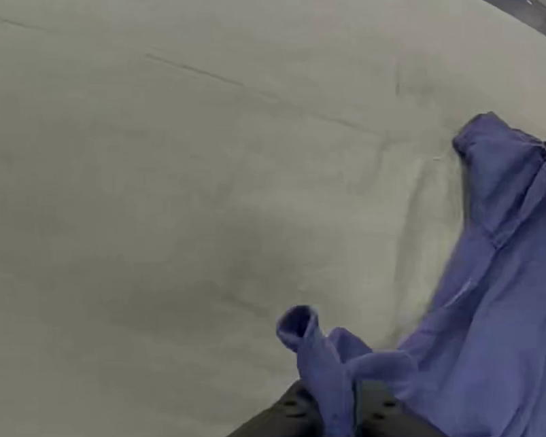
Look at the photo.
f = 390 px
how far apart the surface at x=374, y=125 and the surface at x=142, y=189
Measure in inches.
about 7.9 inches
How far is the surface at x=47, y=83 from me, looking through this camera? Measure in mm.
about 274 millimetres
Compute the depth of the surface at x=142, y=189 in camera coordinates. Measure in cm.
about 23.3 centimetres
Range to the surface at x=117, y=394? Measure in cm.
about 17.0 centimetres
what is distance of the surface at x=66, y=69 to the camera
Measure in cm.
about 28.8 centimetres
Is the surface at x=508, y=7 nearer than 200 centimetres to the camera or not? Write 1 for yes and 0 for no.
0
